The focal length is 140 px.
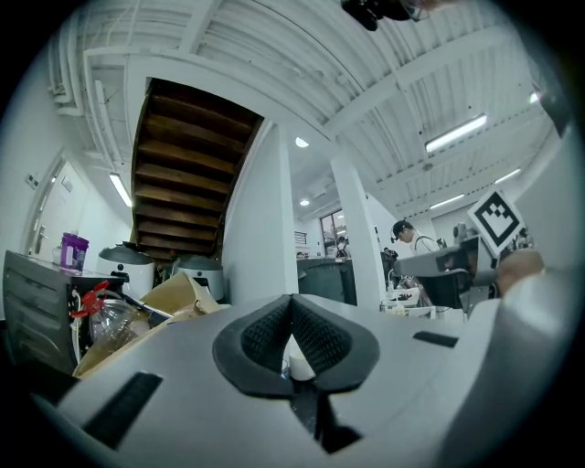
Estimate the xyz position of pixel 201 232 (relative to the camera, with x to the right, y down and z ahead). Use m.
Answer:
(-1.337, 0.039, 1.854)

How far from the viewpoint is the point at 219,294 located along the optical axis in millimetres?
1158

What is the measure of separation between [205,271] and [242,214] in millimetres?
761

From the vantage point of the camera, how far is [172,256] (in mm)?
1663

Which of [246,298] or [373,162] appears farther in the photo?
[373,162]

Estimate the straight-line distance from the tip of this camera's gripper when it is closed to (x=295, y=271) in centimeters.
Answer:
74.0

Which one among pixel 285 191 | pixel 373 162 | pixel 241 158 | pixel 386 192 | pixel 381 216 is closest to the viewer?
pixel 285 191

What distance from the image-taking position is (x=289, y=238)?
0.869m

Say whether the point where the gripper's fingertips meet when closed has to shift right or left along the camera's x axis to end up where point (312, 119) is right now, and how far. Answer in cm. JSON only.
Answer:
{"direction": "right", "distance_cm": 21.9}

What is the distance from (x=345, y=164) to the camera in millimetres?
1530

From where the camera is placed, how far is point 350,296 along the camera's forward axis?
4.344 feet

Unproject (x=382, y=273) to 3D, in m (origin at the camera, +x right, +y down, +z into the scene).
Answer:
(0.889, 0.426, 1.162)

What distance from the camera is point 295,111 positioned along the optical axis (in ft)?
3.583

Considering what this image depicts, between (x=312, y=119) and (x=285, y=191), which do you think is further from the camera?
(x=312, y=119)

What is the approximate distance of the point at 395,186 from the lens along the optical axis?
2.504 metres

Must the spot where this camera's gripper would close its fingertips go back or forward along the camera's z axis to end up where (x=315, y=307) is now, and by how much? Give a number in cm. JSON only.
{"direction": "back", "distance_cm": 2.8}

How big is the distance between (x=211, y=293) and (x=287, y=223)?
3.139 ft

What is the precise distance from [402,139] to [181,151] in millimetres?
2961

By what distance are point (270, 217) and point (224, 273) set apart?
150.2 centimetres

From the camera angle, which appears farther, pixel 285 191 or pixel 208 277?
pixel 208 277

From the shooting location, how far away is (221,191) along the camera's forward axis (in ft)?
5.118

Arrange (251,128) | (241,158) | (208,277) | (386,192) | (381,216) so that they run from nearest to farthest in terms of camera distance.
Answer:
(208,277), (251,128), (241,158), (386,192), (381,216)

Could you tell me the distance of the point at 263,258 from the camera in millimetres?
1002

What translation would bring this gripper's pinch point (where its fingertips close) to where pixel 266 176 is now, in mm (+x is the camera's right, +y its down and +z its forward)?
(-230, -537, 1085)

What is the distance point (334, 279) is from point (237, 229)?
1.265 m

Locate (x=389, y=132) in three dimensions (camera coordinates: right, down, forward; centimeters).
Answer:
(141.2, -140.2, 146.6)

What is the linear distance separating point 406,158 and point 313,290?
276.4 centimetres
